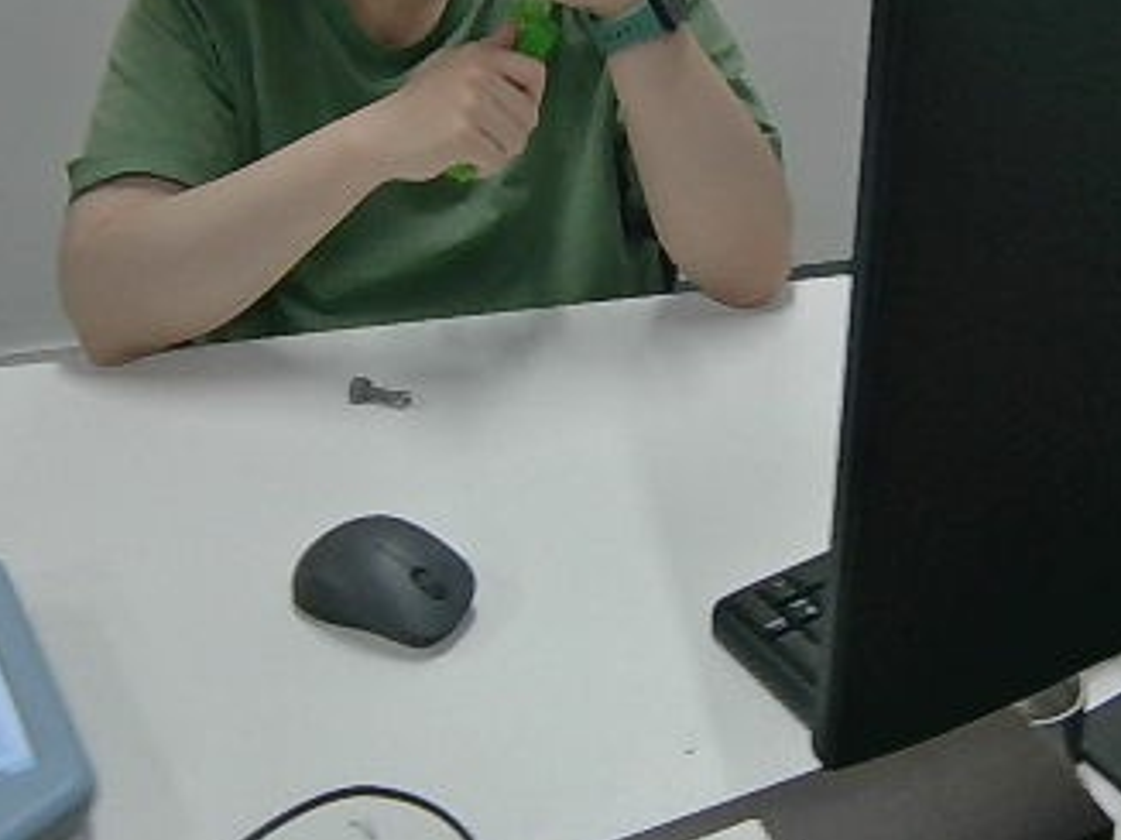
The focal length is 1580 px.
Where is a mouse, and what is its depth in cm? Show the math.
Position in the image: (378, 574)
Edges: (302, 552), (470, 601)
Size in the image = √((470 − 302)² + (601 − 552)²) = 175 px
True size ≈ 9.8 cm
Depth = focal length × true size / size in the image = 1580 × 9.8 / 175 = 88.5 cm
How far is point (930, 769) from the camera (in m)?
0.656
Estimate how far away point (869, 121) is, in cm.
44.0
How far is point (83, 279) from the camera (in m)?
1.072
